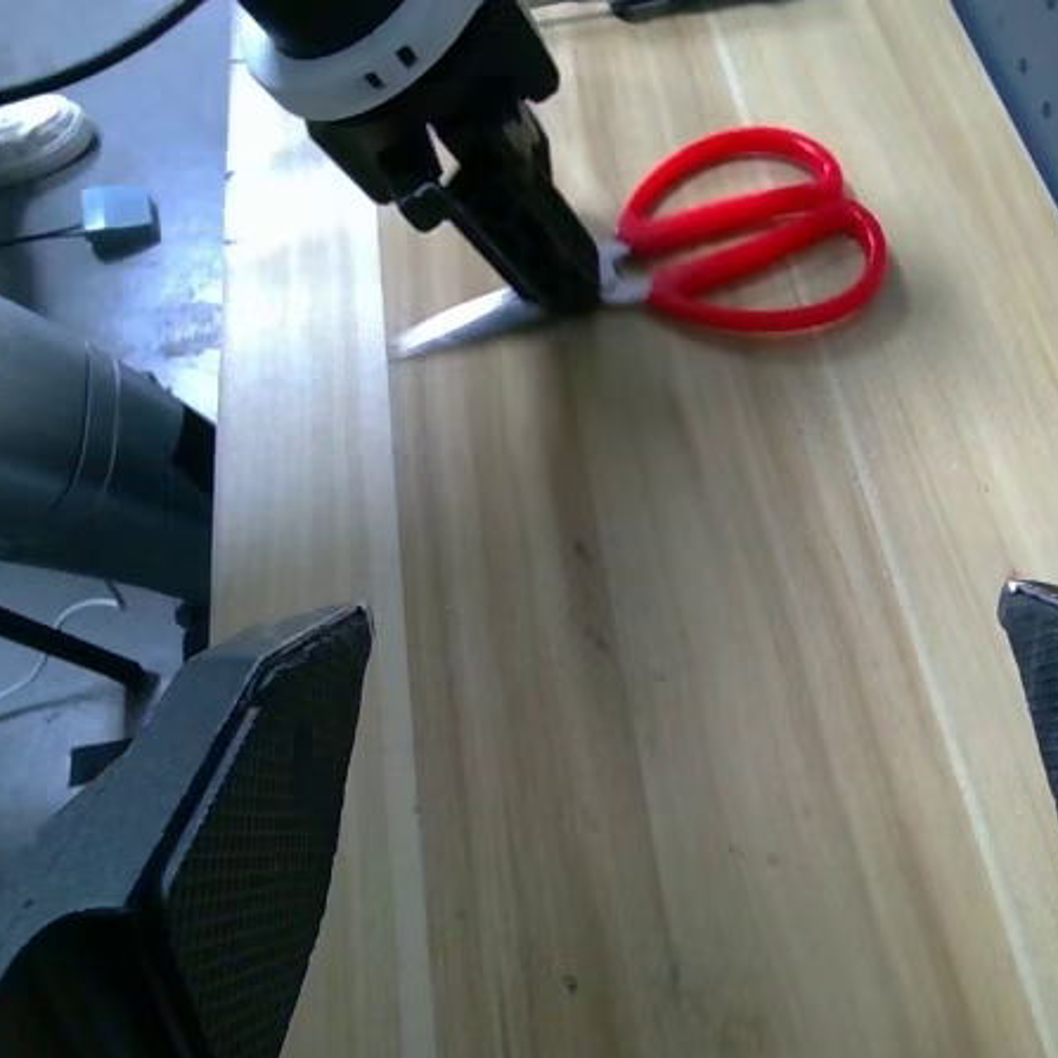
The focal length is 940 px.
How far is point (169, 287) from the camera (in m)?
1.211
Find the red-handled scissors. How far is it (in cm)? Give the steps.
Location: (801, 214)
Opposite edges: (618, 229), (881, 229)
Size in pixels = 881 - 618 = 263 px
Physical size ≈ 8.8 cm
Depth = focal length · physical size / size in pixels = 940 · 8.8 / 263 = 31.5 cm
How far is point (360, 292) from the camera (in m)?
0.310
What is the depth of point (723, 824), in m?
0.232
